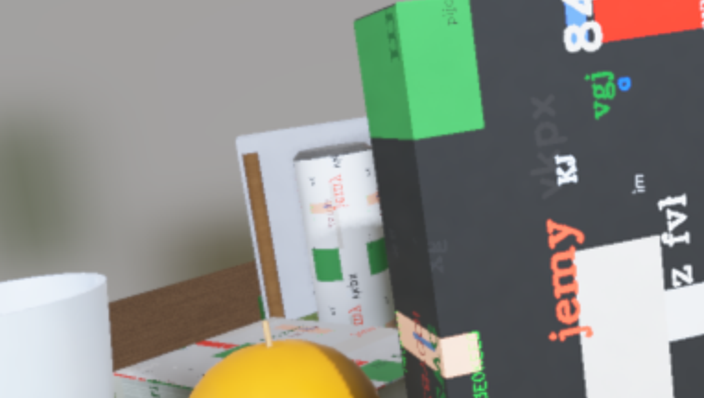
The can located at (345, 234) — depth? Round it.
0.65 m
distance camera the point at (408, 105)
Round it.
0.31 m
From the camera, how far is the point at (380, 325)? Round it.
0.66 m
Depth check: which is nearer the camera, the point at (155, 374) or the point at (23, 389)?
the point at (23, 389)
